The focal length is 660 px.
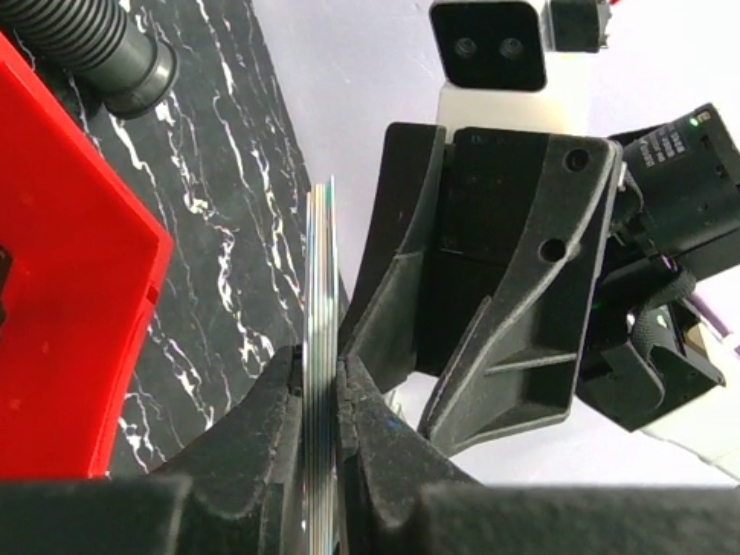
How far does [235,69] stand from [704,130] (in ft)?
1.35

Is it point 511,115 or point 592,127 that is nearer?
point 511,115

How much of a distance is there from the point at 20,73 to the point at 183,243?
233mm

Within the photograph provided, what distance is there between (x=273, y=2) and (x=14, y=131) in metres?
0.48

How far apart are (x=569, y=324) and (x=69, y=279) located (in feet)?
0.71

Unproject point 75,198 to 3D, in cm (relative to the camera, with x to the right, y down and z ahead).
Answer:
(-12.5, -3.3, 27.3)

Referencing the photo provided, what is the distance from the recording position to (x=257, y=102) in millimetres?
611

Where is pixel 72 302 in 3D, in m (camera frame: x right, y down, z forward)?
(-0.133, 0.011, 0.286)

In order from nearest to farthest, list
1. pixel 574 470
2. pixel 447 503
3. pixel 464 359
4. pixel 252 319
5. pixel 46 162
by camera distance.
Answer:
pixel 447 503
pixel 464 359
pixel 46 162
pixel 252 319
pixel 574 470

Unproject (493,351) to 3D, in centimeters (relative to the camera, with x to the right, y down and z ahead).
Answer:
(3.8, 2.3, 20.6)

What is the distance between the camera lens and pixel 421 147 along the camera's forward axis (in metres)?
0.25

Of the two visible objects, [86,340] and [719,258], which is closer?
[86,340]

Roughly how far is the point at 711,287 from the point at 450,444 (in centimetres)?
60.7

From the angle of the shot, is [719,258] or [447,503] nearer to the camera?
[447,503]

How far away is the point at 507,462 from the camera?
35.27 inches

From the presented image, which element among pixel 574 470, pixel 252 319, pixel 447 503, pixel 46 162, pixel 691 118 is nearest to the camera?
pixel 447 503

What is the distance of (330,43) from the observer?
67.4cm

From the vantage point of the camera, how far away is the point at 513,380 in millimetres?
230

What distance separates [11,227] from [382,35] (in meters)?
0.47

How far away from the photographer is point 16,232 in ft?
0.95

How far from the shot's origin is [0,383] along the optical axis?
0.27m

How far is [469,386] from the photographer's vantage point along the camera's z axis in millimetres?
198

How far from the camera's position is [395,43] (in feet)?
2.18
